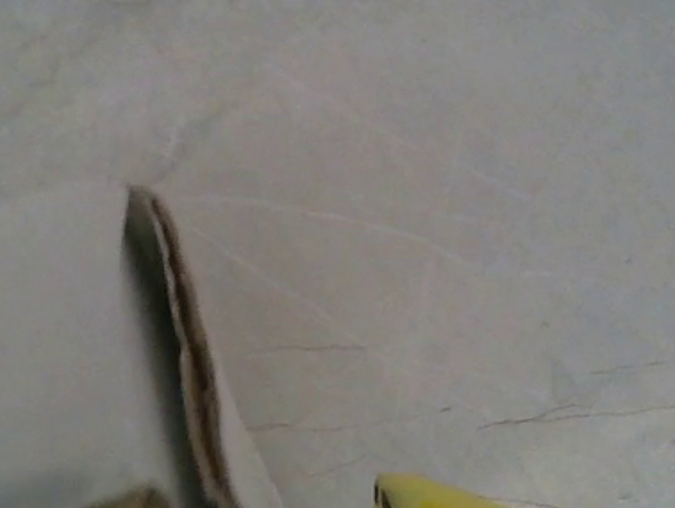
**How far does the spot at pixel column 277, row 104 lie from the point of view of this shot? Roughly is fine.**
6 in

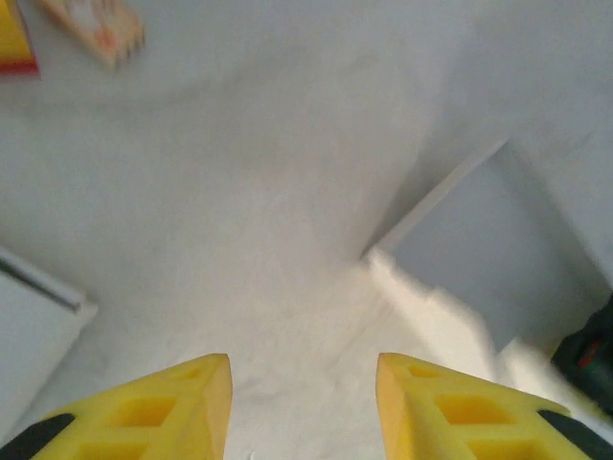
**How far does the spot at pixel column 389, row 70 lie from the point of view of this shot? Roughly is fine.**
12 in

